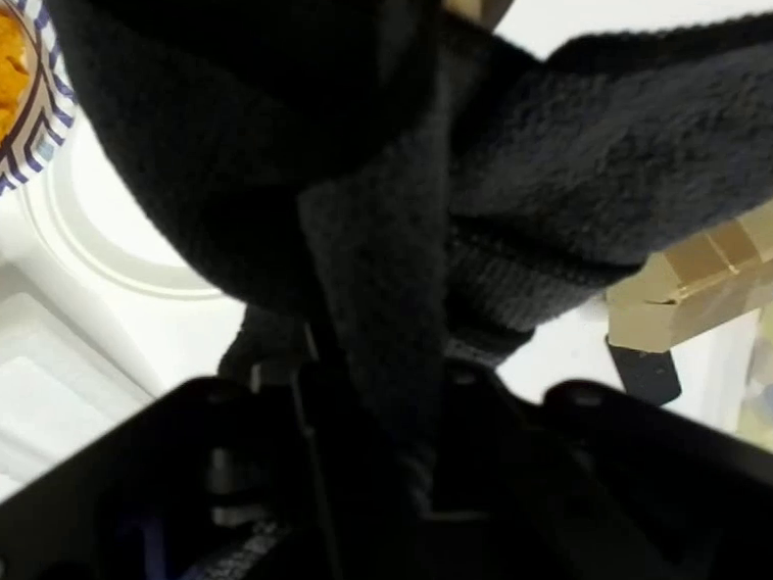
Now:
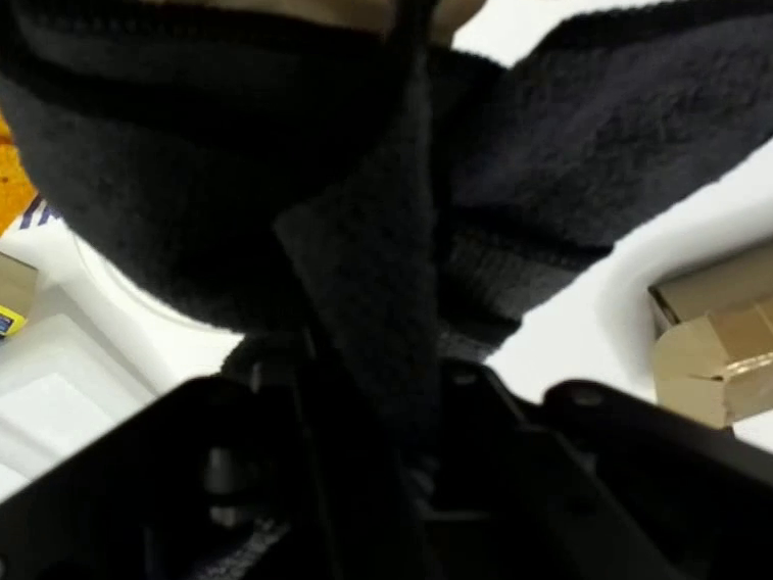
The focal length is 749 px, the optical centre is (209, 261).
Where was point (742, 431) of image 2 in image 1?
[679, 352]
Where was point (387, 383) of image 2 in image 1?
on the gripper
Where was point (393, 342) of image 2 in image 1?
on the gripper
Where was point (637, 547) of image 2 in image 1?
on the gripper
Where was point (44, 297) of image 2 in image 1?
out of view
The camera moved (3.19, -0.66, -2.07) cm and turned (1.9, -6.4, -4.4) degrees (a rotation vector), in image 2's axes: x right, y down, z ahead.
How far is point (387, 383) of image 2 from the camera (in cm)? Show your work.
Same point in image 1: it moves with the camera, so can't triangulate
Estimated depth ≈ 11.1 cm
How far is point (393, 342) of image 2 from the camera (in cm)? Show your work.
Same point in image 1: it moves with the camera, so can't triangulate
Estimated depth ≈ 10.7 cm
